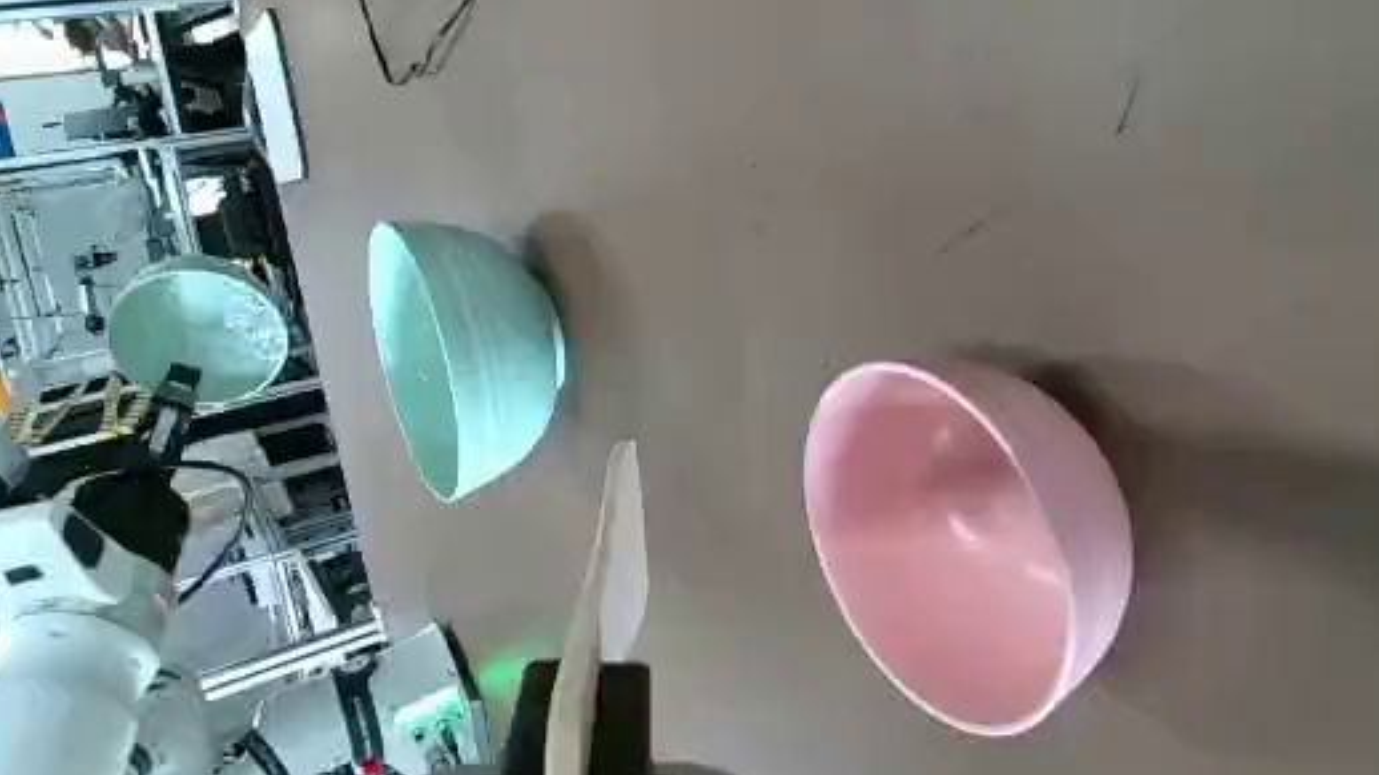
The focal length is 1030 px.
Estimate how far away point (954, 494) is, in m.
0.36
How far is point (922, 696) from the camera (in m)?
0.34
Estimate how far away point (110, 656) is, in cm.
53.2
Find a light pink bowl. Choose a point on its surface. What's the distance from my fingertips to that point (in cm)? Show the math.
Where the fingertips would meet: at (596, 704), depth: about 15.6 cm
Light pink bowl: at (965, 510), depth: about 36.4 cm
Ahead = object depth - fingertip depth = 36.4 - 15.6 = 20.8 cm
Right of the fingertips: about 11.9 cm
Down from the fingertips: about 0.5 cm
Straight-line distance = sqrt(ahead^2 + right^2 + down^2) = sqrt(20.8^2 + 11.9^2 + 0.5^2) = 24.0 cm
